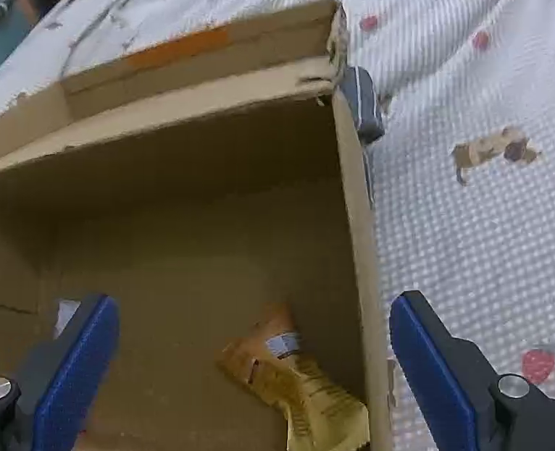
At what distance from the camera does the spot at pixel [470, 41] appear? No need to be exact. 37 centimeters.
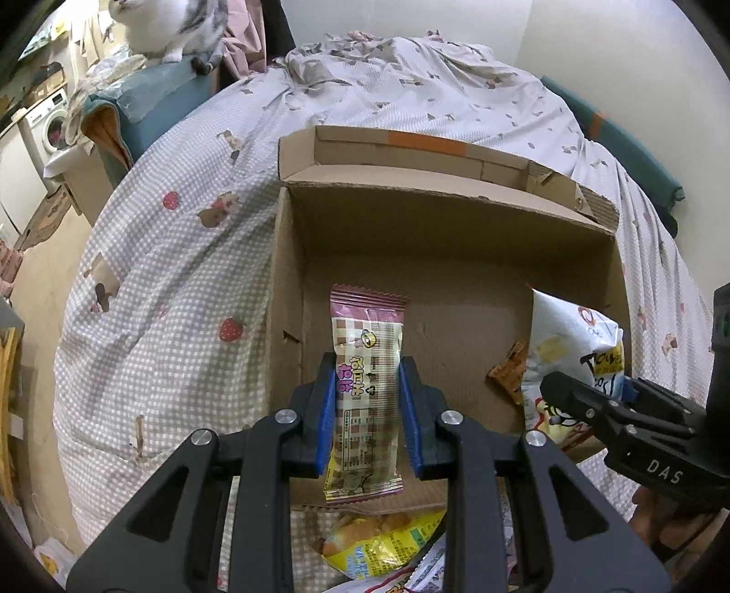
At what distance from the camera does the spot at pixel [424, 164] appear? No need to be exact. 31 centimeters.
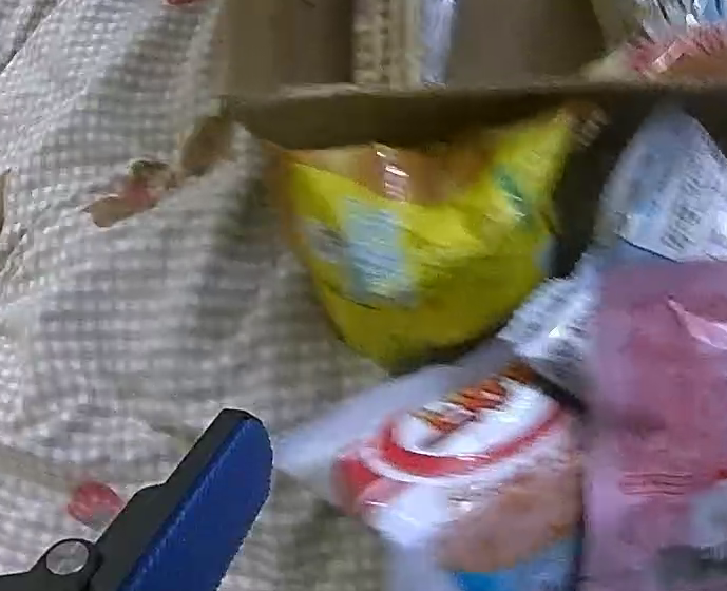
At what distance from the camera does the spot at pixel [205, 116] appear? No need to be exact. 27 centimeters.
